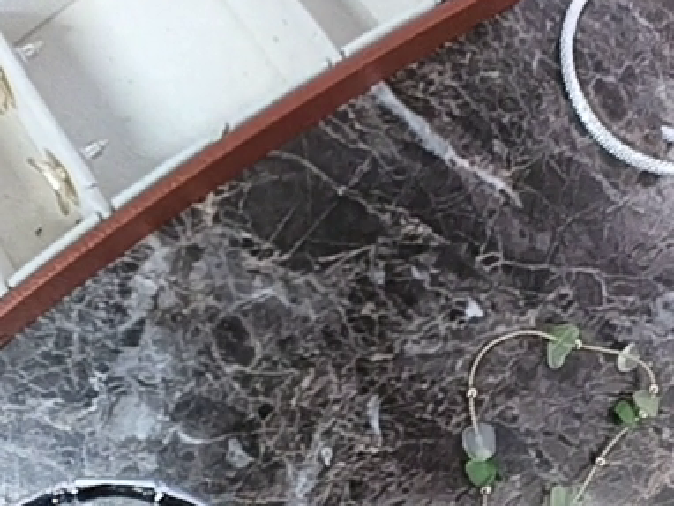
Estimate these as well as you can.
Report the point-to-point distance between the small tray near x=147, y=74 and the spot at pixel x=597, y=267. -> 110 mm
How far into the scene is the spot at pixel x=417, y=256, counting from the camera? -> 129 mm
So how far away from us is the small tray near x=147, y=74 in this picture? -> 122 mm
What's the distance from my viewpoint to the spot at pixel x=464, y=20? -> 119 mm
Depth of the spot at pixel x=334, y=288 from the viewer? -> 128 mm
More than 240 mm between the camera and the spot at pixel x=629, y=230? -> No
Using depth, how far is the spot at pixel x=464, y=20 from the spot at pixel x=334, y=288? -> 63 mm
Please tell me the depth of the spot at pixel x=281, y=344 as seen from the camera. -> 126 mm
